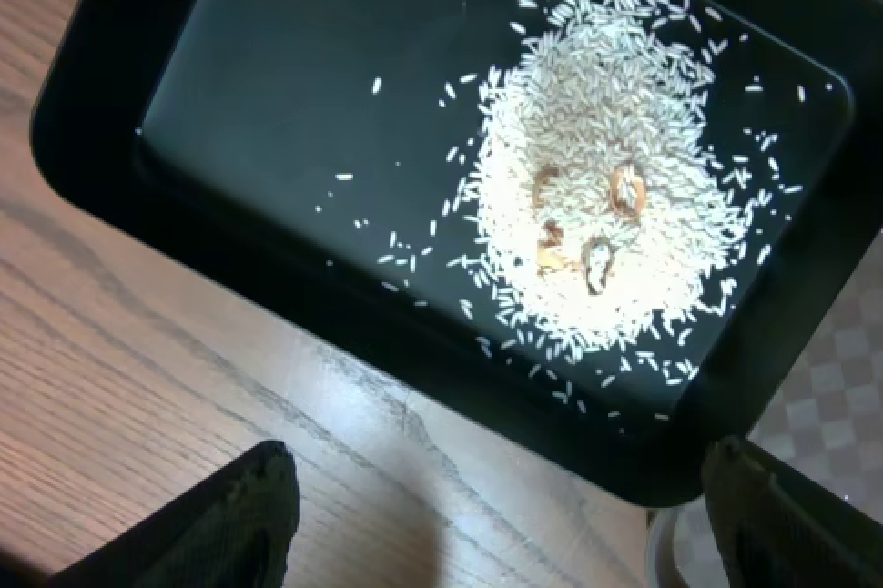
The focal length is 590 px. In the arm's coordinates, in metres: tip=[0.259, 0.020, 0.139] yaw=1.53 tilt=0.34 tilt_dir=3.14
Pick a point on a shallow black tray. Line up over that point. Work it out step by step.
Shallow black tray: at (202, 166)
Where the gripper would land: (498, 302)
Offset right in the picture ≈ -0.122 m
Offset up in the picture ≈ 0.054 m
Picture right, in the arm's axes = (cos(yaw), sin(yaw)) = (cos(1.53), sin(1.53)) = (0.041, 0.999)
Picture up, in the arm's axes = (-sin(yaw), cos(yaw)) = (-0.999, 0.041)
Move = offset right × picture right + offset up × picture up = -0.122 × (0.041, 0.999) + 0.054 × (-0.999, 0.041) = (-0.059, -0.120) m
New position = tip + move = (0.259, 0.020) + (-0.059, -0.120) = (0.200, -0.100) m
Distance to move = √((-0.059)² + (-0.120)²) = 0.134 m
Already lined up (within 0.02 m)? 0.134 ≥ 0.02, so no
